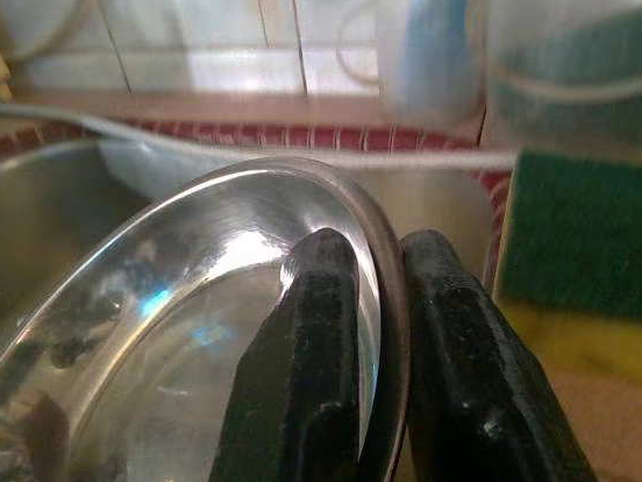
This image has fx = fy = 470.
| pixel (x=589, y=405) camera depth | 14.1 centimetres |
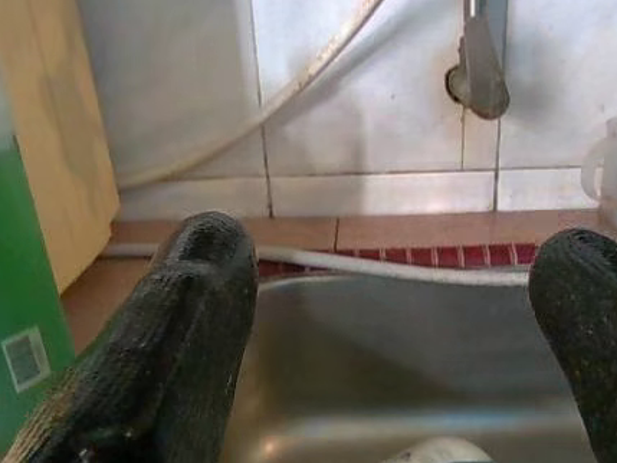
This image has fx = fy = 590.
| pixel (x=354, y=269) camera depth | 42.2 centimetres |
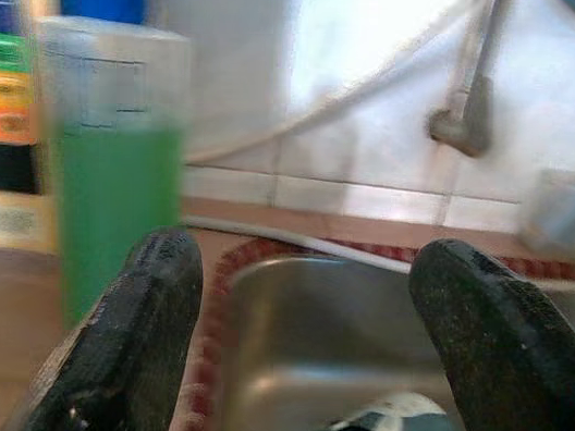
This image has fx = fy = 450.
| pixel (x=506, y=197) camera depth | 49.9 centimetres |
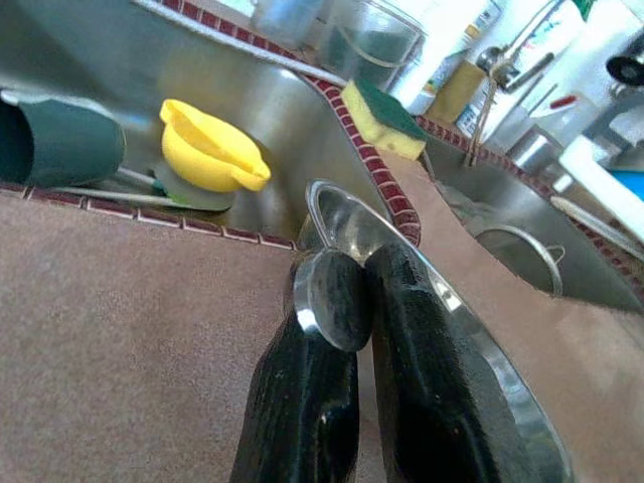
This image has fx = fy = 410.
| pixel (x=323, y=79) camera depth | 48.0 centimetres |
